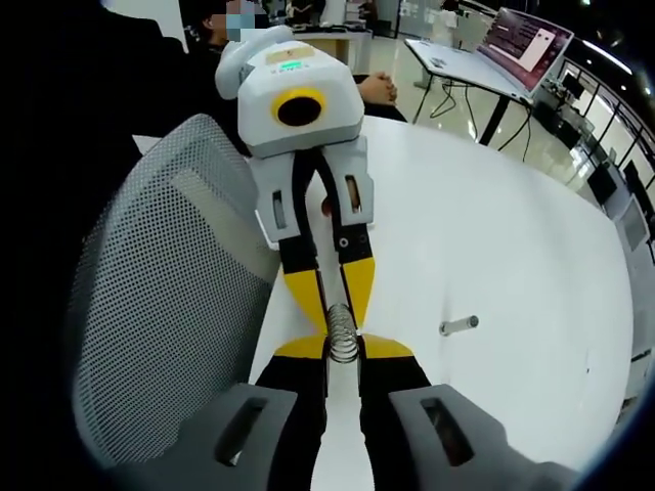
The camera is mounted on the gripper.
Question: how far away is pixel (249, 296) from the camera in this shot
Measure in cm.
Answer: 23.2 cm.

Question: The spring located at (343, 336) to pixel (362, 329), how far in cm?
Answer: 9.8 cm.

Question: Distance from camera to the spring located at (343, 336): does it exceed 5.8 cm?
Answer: Yep.

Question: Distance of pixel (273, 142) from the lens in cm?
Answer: 11.4 cm.

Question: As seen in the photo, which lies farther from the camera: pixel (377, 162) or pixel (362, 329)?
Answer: Pixel (377, 162).

